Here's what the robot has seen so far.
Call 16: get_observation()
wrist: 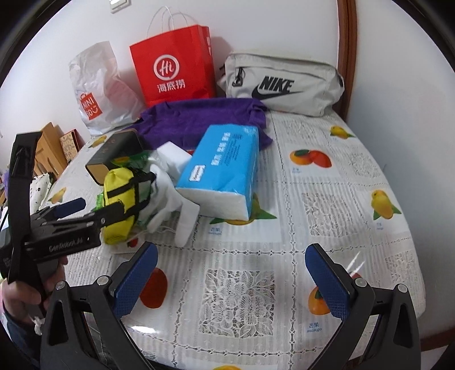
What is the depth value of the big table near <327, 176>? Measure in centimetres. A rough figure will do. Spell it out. Twenty-seven centimetres
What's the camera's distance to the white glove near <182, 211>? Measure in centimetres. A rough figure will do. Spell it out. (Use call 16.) Twenty centimetres
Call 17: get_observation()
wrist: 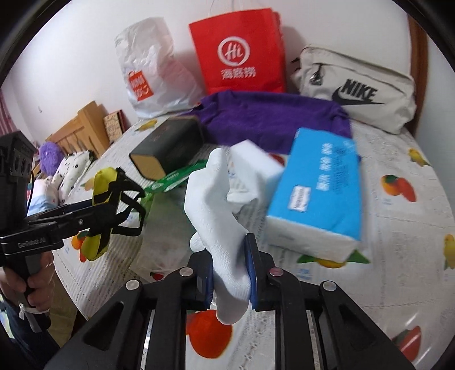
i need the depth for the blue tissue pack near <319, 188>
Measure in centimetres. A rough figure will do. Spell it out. Fifteen centimetres
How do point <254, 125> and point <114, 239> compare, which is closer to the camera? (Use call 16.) Point <114, 239>
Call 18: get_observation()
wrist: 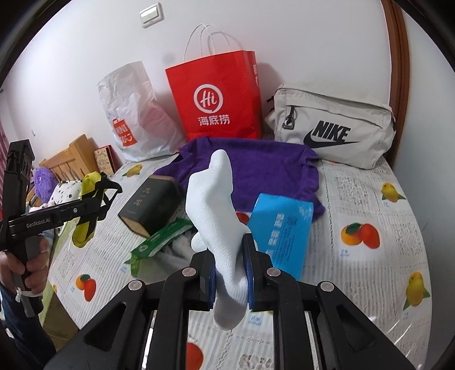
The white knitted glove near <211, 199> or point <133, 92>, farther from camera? Point <133, 92>
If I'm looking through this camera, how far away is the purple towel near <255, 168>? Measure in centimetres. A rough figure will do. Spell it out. Forty-one centimetres
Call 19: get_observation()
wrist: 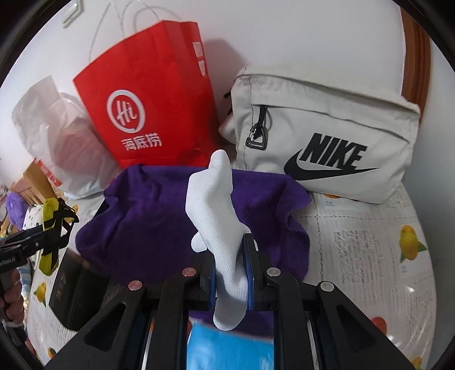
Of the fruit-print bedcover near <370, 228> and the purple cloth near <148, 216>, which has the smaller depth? The fruit-print bedcover
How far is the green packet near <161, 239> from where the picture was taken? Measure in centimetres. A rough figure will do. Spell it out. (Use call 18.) Twenty-seven centimetres
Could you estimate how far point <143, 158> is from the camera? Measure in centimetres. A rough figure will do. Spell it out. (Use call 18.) Fifty-four centimetres
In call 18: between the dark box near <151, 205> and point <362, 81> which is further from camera Point <362, 81>
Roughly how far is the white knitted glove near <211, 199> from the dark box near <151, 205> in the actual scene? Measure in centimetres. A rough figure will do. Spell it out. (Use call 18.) Twenty-three centimetres
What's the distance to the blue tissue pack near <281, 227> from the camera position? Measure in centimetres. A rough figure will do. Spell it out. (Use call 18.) Twenty-two centimetres
